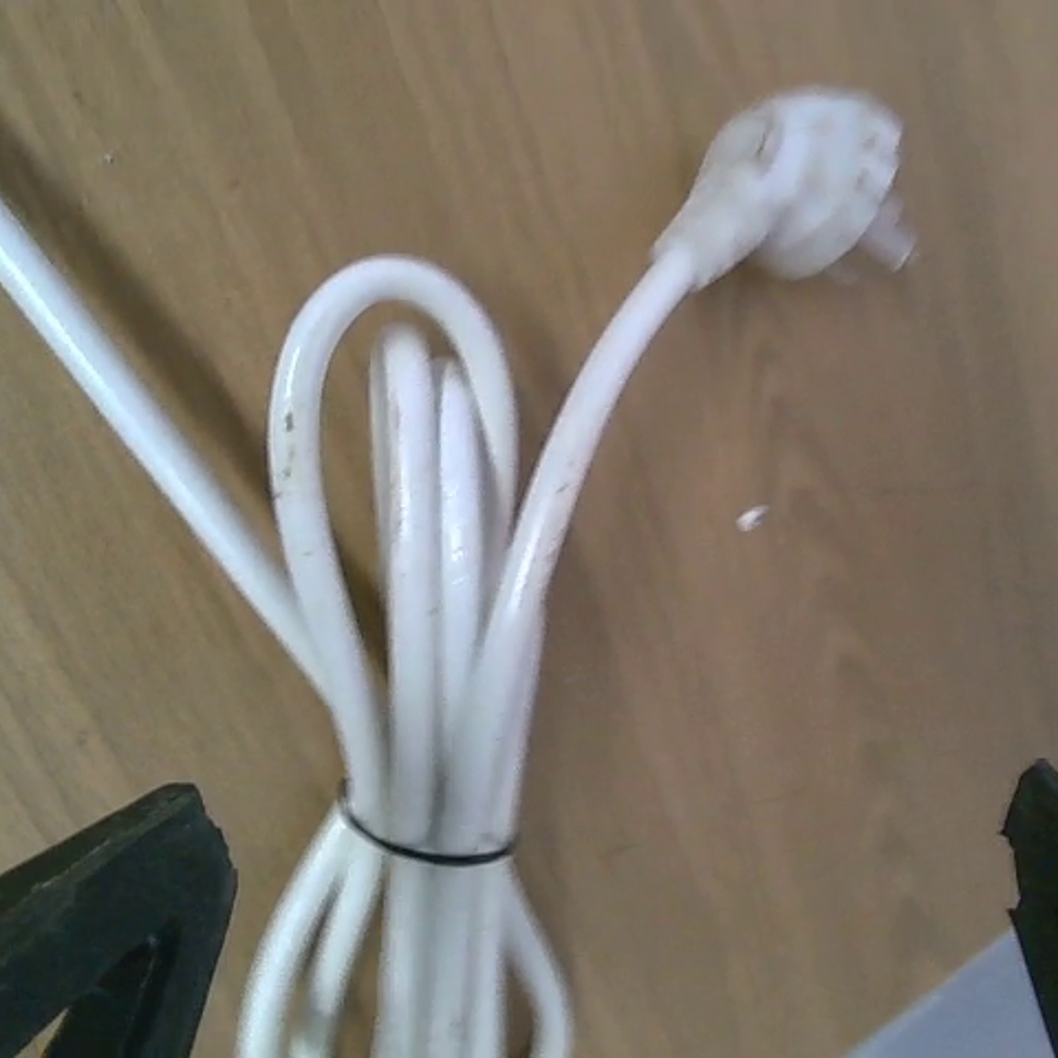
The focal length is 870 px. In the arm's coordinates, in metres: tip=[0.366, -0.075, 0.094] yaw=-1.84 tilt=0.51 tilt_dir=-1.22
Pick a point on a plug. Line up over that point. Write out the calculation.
Plug: at (794, 181)
Spot straight below the gripper: (498, 696)
Error right in the image: about 0.060 m
Error up in the image: about 0.084 m
Image right, in the arm's axes = (cos(yaw), sin(yaw)) = (cos(-1.84), sin(-1.84)) = (-0.266, -0.964)
Image up, in the arm's axes = (-sin(yaw), cos(yaw)) = (0.964, -0.266)
Move = error right * image right + error up * image up = 0.060 * (-0.266, -0.964) + 0.084 * (0.964, -0.266) = (0.065, -0.080) m
New position = tip + move = (0.366, -0.075) + (0.065, -0.080) = (0.431, -0.155) m
Distance to move = sqrt(0.065^2 + (-0.080)^2) = 0.103 m
Lined up before moving (within 0.02 m)? 0.103 >= 0.02, so no
